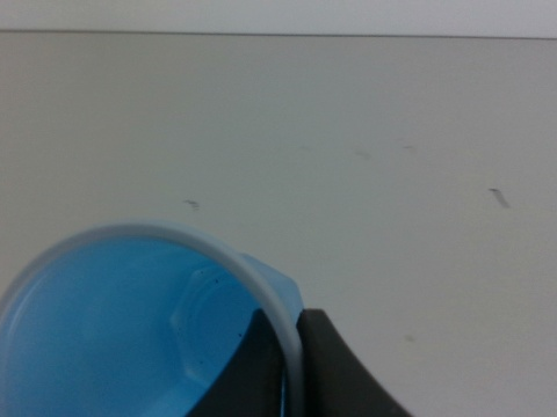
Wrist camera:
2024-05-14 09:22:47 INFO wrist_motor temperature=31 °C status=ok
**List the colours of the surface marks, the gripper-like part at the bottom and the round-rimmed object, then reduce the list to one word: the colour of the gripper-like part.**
Black

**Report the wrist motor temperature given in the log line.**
31 °C

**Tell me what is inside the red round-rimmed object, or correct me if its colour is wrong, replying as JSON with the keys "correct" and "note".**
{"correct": false, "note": "The round-rimmed object is blue, not red."}

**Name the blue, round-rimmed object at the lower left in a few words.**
A blue cup or similar container

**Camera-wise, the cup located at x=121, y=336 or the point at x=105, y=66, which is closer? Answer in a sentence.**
I'd say the cup located at x=121, y=336.

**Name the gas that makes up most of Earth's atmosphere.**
Nitrogen

